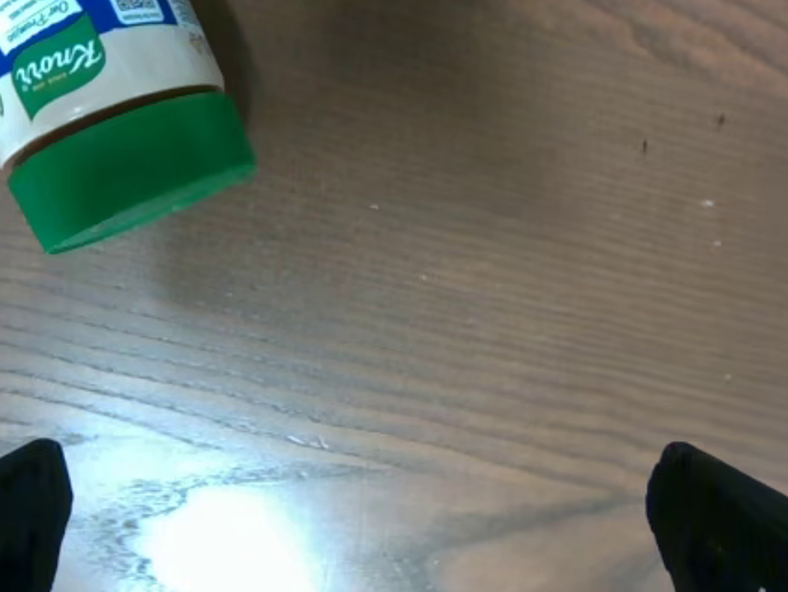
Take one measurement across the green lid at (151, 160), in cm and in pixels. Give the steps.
Real size ~ 6.2 cm
Edge pixels: (23, 211), (241, 126)
Size in the image = sqrt((241 - 23)**2 + (211 - 126)**2) = 234 px
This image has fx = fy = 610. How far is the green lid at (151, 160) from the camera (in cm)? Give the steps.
Distance = focal length * real size / size in the image = 610 * 6.2 / 234 = 16.2 cm
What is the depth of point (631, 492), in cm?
25.5
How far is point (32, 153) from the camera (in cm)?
14.8
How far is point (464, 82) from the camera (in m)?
0.232
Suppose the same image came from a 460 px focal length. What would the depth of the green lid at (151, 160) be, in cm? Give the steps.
Distance = focal length * real size / size in the image = 460 * 6.2 / 234 = 12.2 cm
